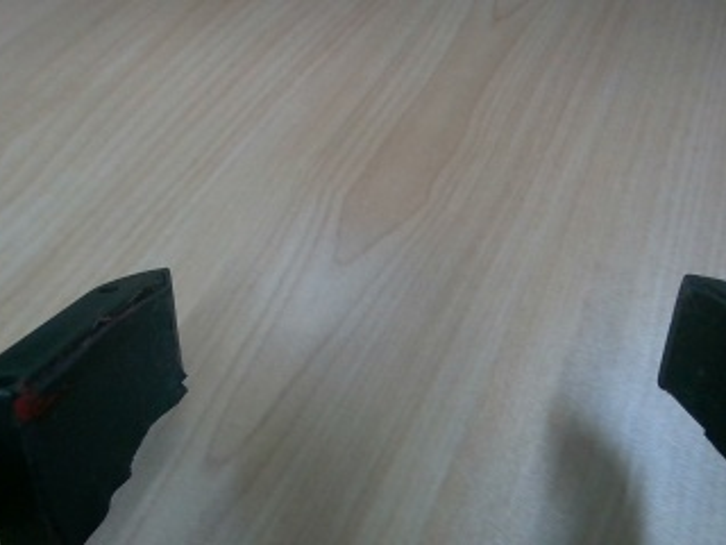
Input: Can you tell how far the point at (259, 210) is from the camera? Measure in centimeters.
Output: 15.0 cm
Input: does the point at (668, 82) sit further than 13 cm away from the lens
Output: yes
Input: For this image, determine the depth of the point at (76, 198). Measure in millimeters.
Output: 159 mm
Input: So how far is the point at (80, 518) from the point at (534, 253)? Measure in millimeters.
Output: 115 mm
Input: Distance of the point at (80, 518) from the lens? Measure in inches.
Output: 2.5 in
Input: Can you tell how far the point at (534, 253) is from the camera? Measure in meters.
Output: 0.134 m
